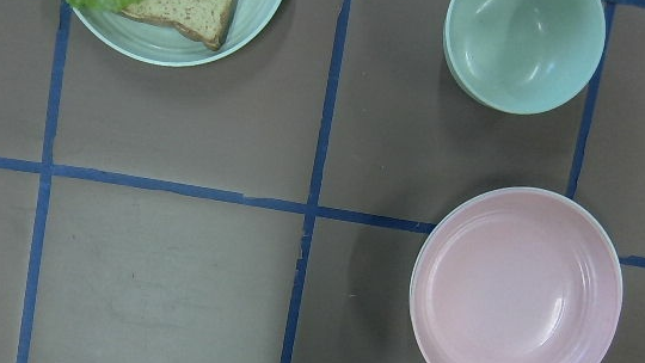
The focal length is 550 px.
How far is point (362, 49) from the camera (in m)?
0.51
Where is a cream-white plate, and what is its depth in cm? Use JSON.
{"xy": [154, 44], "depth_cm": 48.8}
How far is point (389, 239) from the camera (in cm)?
52.5
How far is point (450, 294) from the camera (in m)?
0.53
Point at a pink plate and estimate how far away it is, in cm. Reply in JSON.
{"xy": [517, 281], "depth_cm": 53.0}
